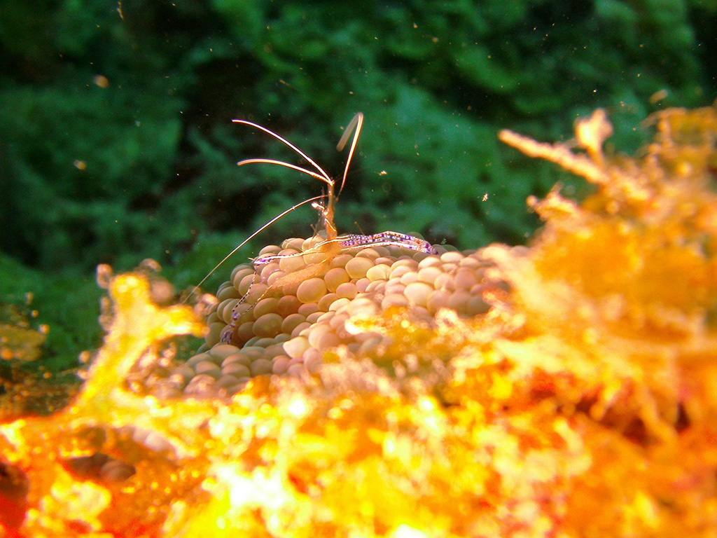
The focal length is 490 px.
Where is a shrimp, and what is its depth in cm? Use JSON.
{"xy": [323, 247], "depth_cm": 9.6}
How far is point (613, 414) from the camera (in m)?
0.050
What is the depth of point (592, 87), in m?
0.137
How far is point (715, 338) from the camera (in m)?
0.043
